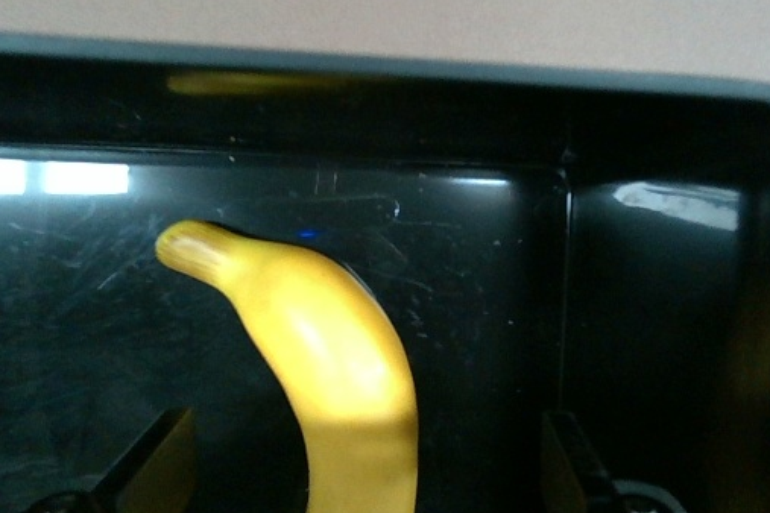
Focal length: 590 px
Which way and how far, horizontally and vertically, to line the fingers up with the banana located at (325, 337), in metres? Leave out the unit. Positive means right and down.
[-0.012, -0.030]
